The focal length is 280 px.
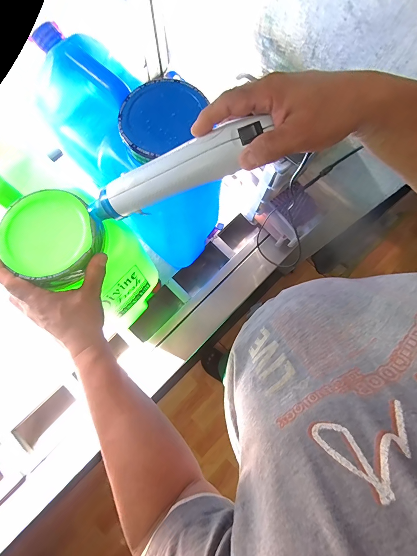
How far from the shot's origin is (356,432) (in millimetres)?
184

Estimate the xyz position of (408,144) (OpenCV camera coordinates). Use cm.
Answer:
(18.3, -12.2, 25.6)

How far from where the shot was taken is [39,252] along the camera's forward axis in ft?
1.091

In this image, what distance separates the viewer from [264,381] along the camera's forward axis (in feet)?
0.991

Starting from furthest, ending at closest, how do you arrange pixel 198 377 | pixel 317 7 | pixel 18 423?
pixel 198 377 → pixel 18 423 → pixel 317 7

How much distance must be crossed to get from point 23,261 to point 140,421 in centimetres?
23.2

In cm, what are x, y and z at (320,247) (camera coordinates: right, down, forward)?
(41.6, -11.4, 104.1)

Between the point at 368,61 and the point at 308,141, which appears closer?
the point at 308,141

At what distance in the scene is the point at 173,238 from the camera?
0.706m

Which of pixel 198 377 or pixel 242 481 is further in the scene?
pixel 198 377

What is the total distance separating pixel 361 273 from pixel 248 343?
4.605ft

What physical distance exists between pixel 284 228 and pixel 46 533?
172.7cm

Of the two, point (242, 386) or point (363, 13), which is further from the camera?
point (363, 13)

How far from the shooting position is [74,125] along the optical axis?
465 mm

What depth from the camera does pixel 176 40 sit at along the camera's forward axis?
844mm

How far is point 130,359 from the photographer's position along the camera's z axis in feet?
2.350

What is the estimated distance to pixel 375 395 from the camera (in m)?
0.203

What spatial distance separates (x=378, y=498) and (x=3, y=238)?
41.9cm

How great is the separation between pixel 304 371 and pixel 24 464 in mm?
768

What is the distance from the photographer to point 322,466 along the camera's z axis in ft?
0.586

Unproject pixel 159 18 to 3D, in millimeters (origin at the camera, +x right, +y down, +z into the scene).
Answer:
(-141, -753, 813)

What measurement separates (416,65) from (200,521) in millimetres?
653

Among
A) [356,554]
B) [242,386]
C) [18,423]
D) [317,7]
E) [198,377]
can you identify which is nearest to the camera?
[356,554]
